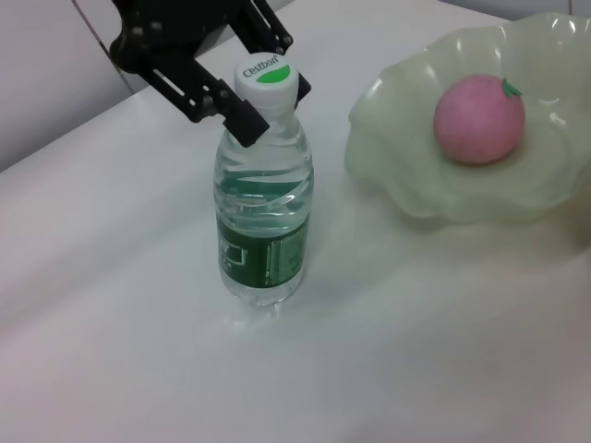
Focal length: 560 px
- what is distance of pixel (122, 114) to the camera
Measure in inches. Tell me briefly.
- The camera's distance to pixel (122, 114) comes out to 29.1 inches.
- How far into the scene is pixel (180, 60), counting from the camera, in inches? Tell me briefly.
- Pixel (180, 60) has a depth from the camera of 10.8 inches.
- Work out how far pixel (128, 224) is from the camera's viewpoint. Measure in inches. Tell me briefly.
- Pixel (128, 224) sits 21.4 inches from the camera.
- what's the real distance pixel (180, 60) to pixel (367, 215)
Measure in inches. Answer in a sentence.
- A straight line from pixel (180, 60) to pixel (367, 215) would be 8.1 inches long.
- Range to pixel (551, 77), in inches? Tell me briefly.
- The distance from the camera to pixel (551, 77) is 17.1 inches.
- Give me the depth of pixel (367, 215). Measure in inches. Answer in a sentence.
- Seen from the camera, pixel (367, 215) lies at a depth of 16.9 inches.
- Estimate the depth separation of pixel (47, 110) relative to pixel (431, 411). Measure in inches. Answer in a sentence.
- Pixel (47, 110) is more remote from the camera than pixel (431, 411) by 18.0 inches.
